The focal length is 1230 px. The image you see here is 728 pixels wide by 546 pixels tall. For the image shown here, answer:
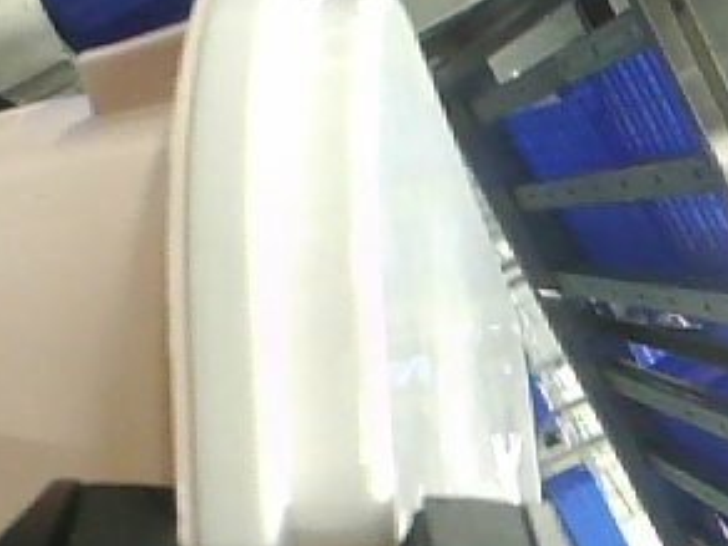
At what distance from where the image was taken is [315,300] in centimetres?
10.9

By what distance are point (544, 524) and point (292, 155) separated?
0.133ft

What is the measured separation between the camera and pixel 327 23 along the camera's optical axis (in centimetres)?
13.0

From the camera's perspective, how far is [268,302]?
10.8cm

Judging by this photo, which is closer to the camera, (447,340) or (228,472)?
(228,472)

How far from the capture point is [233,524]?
0.322 ft

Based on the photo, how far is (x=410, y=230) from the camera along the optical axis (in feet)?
0.474

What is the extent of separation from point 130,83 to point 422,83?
38 mm

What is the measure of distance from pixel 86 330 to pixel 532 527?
0.049 metres

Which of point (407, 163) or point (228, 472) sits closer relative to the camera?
point (228, 472)

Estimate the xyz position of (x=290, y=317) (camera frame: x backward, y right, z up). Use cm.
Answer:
(-10.8, -0.7, -0.4)

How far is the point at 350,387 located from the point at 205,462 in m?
0.015

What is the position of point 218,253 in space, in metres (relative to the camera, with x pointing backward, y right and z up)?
(-0.109, -0.013, 0.002)

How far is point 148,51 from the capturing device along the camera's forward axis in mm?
145

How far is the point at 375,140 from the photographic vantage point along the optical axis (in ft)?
0.396

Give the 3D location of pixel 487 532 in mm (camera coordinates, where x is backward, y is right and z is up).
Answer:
(-101, 10, -21)

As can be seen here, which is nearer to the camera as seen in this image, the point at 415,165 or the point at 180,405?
the point at 180,405

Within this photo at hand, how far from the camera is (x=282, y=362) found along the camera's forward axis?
0.345 feet

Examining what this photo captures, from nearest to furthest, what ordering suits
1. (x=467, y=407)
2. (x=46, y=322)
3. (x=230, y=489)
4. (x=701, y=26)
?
(x=230, y=489)
(x=46, y=322)
(x=467, y=407)
(x=701, y=26)

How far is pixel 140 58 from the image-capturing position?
144 mm

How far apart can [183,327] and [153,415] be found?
0.056 ft

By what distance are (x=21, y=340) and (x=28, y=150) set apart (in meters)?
0.027

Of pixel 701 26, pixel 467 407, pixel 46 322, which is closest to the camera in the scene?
pixel 46 322
